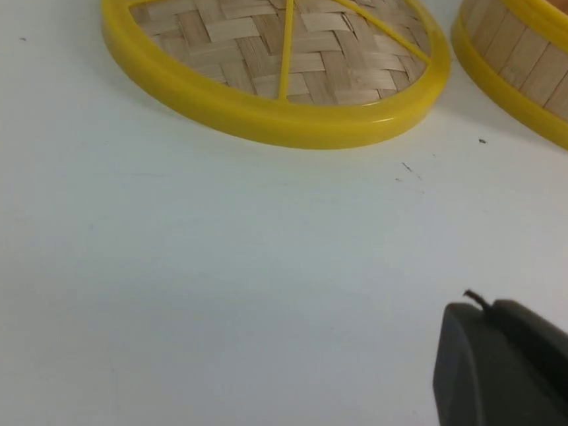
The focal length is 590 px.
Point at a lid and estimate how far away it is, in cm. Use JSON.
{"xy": [279, 50], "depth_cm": 32.5}
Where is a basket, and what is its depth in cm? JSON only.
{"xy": [549, 82], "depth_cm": 35.2}
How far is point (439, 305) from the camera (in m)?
0.258
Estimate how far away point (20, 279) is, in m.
0.226
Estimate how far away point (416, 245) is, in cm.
28.0
